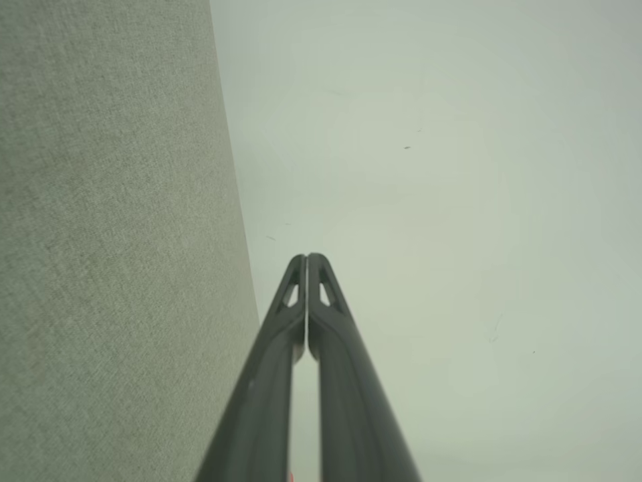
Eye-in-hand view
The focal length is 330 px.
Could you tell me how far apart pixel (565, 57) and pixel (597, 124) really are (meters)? 0.097
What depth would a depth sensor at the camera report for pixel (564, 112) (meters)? 0.425
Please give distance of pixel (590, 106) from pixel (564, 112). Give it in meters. 0.030
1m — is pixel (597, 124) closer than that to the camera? yes
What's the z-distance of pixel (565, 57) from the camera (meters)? 0.400
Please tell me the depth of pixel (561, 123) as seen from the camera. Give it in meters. 0.431
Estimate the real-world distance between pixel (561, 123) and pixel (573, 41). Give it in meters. 0.094
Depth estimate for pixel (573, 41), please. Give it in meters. 0.395
